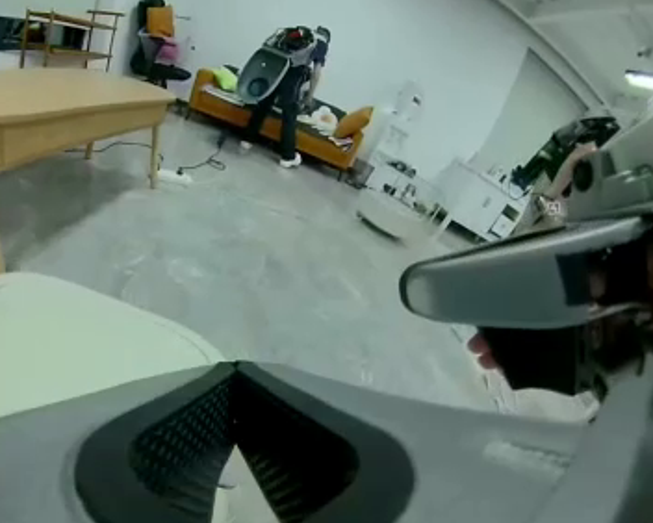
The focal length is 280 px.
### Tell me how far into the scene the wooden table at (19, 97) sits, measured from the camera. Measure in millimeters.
302 mm

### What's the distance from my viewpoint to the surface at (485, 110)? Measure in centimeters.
323.7 cm

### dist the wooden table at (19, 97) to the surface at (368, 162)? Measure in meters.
3.241 m

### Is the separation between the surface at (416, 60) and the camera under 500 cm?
Yep

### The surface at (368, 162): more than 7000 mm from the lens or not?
Nope

